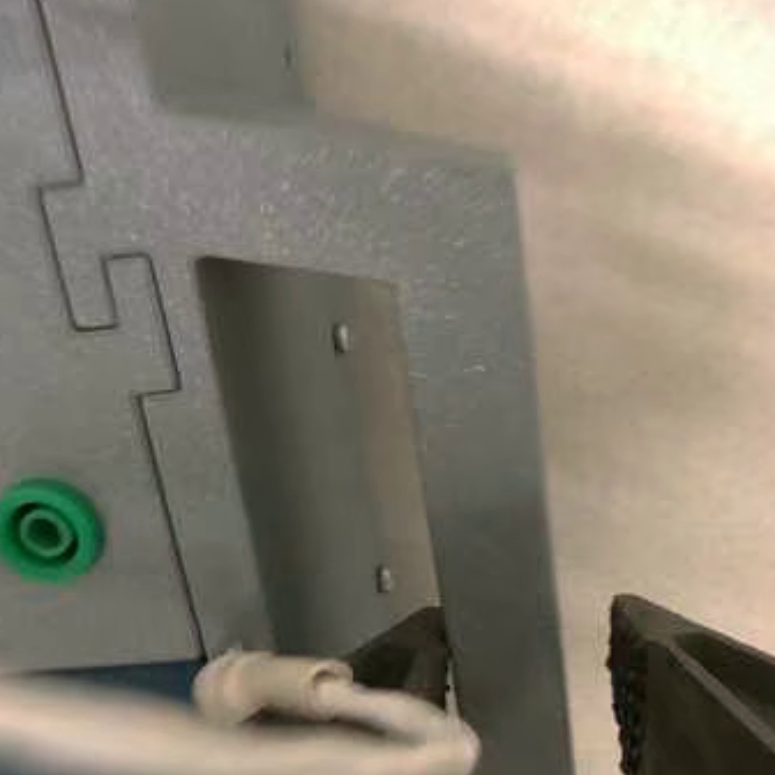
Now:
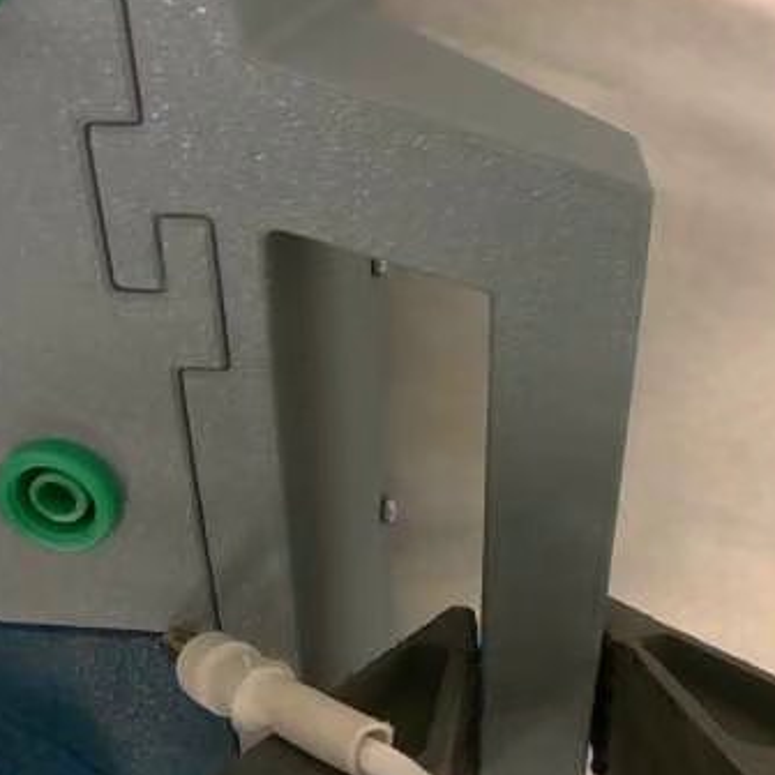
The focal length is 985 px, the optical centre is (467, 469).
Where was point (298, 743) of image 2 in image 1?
on the gripper
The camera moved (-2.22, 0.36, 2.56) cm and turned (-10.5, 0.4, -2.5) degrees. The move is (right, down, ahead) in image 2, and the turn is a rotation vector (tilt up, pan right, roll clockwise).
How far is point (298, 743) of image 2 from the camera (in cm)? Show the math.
Match in image 1: it moves with the camera, so can't triangulate
Estimated depth ≈ 8.8 cm
